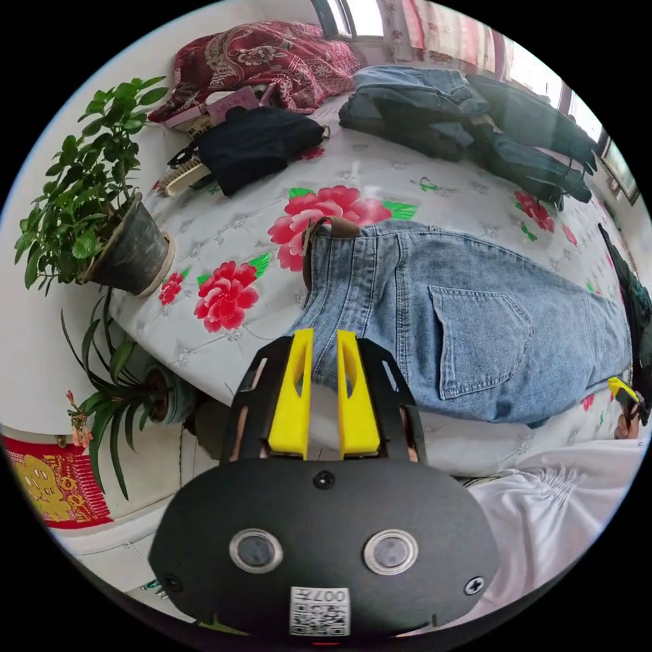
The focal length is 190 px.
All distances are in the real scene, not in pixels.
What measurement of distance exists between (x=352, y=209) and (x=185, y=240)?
1.245 feet

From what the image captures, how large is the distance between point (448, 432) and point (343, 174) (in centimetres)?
47.8

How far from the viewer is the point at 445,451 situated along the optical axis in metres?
0.19

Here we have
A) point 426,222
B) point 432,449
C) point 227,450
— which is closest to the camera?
point 227,450

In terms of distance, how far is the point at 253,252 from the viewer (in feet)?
0.96

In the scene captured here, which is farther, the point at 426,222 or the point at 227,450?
the point at 426,222

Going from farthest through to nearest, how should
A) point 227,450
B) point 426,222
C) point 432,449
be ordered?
point 426,222
point 432,449
point 227,450

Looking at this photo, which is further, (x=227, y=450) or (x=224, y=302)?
(x=224, y=302)

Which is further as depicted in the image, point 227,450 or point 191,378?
point 191,378

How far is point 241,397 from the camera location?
0.08 m

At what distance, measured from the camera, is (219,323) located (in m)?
0.27

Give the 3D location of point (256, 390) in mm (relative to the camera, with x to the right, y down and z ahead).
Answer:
(-33, 26, 79)

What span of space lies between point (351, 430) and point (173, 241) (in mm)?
537

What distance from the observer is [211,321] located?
27.0cm

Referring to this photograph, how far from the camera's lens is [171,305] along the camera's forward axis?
294 millimetres

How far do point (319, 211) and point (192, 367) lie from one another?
0.34 meters

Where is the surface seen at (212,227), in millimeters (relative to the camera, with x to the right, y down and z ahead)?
(-252, -226, 327)

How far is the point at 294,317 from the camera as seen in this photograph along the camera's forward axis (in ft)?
0.83

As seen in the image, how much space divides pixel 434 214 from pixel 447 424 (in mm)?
331

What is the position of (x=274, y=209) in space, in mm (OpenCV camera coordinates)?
(-103, -233, 308)

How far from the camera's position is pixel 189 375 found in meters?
0.26

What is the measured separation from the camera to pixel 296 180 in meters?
0.32

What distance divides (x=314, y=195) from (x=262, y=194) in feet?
0.40
